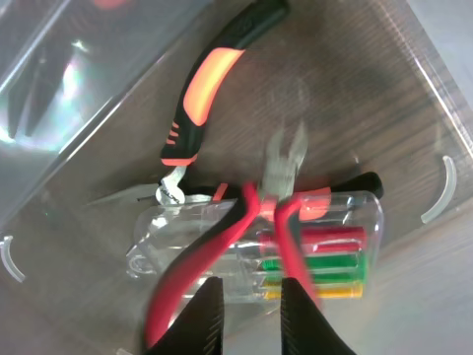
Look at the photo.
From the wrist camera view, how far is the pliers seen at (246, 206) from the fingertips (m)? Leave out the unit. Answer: 0.072
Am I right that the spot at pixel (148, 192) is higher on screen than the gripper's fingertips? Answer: yes
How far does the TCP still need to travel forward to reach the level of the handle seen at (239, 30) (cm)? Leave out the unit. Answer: 7.7
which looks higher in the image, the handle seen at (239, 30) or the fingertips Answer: the handle seen at (239, 30)
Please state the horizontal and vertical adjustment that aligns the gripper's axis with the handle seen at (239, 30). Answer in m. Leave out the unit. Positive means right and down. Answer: [-0.004, -0.071]
